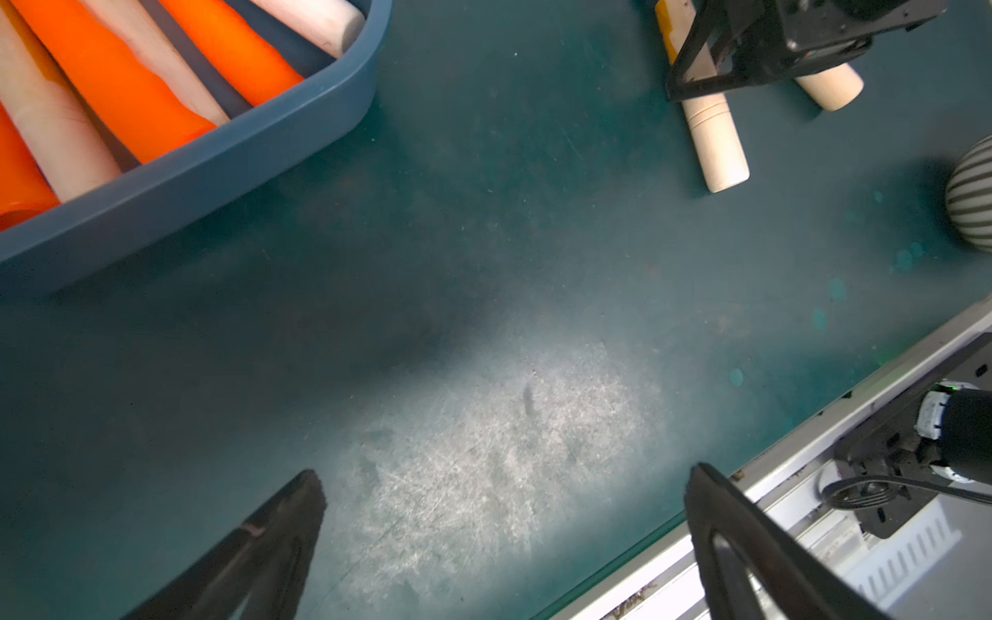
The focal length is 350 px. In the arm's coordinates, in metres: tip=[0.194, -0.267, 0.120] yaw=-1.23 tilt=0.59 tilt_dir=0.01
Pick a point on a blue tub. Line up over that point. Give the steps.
Blue tub: pixel (91, 231)
Spot straight below the gripper: (452, 412)
Error right in the picture ≈ -0.137 m
Error up in the picture ≈ 0.078 m
Picture right, in the arm's axes = (cos(yaw), sin(yaw)) = (cos(-1.23), sin(-1.23)) = (0.334, -0.942)
Picture up, in the arm's axes = (-sin(yaw), cos(yaw)) = (0.942, 0.334)
Move = error right × picture right + error up × picture up = -0.137 × (0.334, -0.942) + 0.078 × (0.942, 0.334) = (0.028, 0.155) m
Goal = tip + move = (0.194, -0.267) + (0.028, 0.155) = (0.222, -0.112) m
Length of the move = √(0.028² + 0.155²) = 0.158 m
Lined up before moving (within 0.02 m)? 0.158 ≥ 0.02, so no
